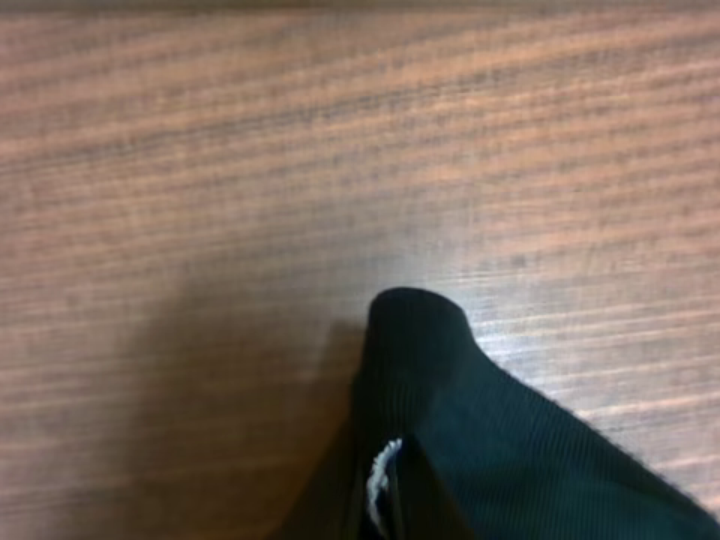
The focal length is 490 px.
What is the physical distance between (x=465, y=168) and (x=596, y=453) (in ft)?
0.259

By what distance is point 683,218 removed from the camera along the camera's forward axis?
13.1 centimetres

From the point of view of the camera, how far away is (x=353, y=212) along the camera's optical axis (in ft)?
0.420

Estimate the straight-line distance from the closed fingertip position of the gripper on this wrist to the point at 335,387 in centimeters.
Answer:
2.3

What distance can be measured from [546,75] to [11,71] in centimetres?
15.1

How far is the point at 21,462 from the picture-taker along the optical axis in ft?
0.357

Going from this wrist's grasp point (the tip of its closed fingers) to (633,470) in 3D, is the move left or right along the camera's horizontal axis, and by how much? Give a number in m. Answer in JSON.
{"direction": "right", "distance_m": 0.062}

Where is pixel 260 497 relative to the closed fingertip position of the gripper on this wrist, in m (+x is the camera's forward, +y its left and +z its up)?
(0.013, 0.025, -0.016)

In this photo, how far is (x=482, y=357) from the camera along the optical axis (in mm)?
117

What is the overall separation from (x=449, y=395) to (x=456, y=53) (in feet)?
0.323

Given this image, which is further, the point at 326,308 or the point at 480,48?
the point at 480,48

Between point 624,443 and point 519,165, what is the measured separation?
7.6 cm

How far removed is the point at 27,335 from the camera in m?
0.116

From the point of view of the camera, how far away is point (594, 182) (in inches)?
5.23

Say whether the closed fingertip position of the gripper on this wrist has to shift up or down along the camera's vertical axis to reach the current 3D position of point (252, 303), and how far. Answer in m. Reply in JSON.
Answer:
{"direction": "up", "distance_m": 0.026}

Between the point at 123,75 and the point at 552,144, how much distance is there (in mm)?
121

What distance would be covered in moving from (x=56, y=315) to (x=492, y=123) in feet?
0.404

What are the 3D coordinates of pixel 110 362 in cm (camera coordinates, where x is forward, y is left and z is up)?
(11.5, 5.8, -2.1)

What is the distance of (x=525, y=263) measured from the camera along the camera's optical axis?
0.125 meters

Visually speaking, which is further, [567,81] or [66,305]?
[567,81]

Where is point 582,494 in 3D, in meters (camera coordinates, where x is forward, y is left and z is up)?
(0.110, -0.052, -0.052)

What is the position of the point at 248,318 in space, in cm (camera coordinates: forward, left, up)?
(11.9, 2.7, -1.2)

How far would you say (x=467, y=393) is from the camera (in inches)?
4.51

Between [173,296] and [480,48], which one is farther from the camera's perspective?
[480,48]

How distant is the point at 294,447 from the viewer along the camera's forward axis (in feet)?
0.365
